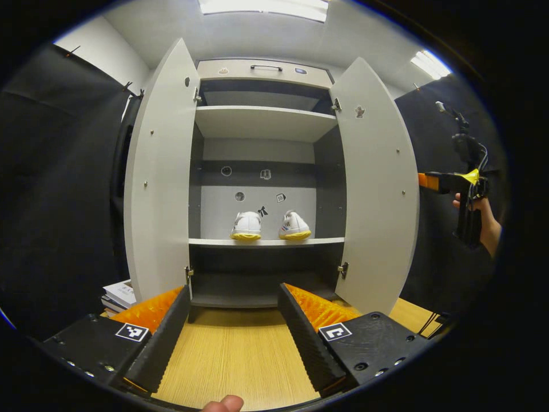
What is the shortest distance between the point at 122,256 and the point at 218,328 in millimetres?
748

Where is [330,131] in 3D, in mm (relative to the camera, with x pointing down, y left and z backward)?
(-295, -210, -585)

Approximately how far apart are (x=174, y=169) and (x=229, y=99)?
47.7cm

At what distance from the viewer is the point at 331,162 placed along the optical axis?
0.594 m

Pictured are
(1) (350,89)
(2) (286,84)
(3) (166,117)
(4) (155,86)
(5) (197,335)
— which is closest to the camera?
(4) (155,86)

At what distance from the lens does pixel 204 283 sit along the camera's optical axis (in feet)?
1.560

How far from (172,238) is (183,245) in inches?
2.87

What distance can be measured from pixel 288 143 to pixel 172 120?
1.687 ft

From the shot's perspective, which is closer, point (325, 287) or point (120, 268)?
point (325, 287)

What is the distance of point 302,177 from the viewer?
2.418 feet

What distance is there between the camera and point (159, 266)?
24.4cm

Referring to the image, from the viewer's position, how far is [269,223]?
726 mm

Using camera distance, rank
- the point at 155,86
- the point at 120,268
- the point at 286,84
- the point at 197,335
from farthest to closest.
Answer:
the point at 120,268
the point at 286,84
the point at 197,335
the point at 155,86

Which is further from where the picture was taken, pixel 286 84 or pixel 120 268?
pixel 120 268

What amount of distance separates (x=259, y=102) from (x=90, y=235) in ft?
3.370

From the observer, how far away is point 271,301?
411mm

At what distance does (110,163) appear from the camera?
64.5 centimetres

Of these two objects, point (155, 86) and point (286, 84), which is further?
point (286, 84)

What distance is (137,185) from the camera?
188 mm

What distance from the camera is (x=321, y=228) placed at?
674 mm

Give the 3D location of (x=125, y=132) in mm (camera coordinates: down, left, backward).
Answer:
(-498, 824, -705)

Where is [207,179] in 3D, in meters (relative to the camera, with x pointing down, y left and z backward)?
(-0.119, 0.259, -0.670)

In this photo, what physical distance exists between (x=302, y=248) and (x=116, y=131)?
117.3cm
